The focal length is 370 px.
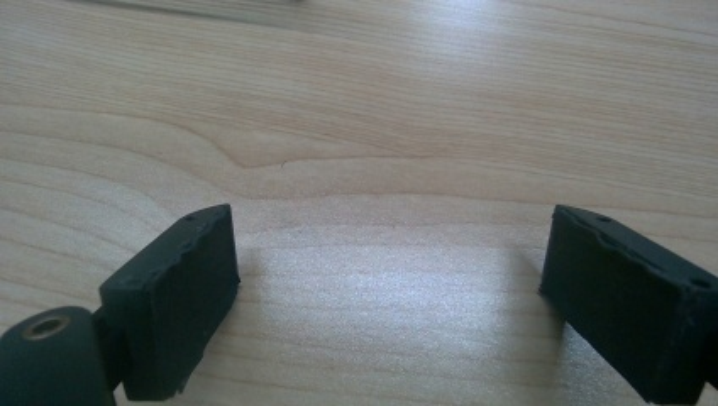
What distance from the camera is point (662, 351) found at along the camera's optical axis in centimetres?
5.9

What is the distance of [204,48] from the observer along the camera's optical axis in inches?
5.73

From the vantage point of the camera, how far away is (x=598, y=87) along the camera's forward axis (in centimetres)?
13.5

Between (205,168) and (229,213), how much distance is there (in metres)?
0.041

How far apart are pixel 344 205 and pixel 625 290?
0.235 feet

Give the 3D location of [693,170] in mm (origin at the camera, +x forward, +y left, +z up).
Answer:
(118, -108, 11)

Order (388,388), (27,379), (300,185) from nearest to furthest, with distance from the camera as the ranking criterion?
(27,379)
(388,388)
(300,185)

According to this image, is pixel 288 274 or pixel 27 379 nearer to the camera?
pixel 27 379

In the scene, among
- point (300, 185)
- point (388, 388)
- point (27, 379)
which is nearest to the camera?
point (27, 379)

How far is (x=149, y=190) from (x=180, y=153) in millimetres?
16

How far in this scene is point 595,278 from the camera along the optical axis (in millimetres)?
72

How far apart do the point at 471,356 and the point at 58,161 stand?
140 mm

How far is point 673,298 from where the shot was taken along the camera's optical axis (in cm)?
5.7

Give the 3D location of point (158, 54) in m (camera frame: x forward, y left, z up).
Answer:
(0.144, 0.079, 0.058)

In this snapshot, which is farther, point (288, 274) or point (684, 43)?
point (684, 43)

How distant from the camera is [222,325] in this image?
0.314 ft

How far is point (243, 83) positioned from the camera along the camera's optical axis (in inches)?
5.36

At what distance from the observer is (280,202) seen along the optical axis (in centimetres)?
11.3

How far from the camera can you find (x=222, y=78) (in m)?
0.137

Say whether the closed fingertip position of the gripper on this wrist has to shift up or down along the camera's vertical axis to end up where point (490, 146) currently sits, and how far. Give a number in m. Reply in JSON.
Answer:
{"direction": "up", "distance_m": 0.025}

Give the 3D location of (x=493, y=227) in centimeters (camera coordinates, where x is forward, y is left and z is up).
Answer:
(10.9, -4.0, -0.7)

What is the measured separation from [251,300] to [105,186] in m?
0.062

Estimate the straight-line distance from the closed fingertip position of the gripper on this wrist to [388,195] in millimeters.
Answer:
9

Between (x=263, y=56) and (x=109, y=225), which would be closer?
(x=109, y=225)

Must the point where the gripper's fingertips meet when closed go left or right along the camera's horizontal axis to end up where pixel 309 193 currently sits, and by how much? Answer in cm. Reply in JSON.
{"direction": "left", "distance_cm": 2.4}

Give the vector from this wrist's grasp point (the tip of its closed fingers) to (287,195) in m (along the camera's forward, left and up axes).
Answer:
(0.001, 0.031, 0.009)

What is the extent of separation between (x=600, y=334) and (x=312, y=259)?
6.9 cm
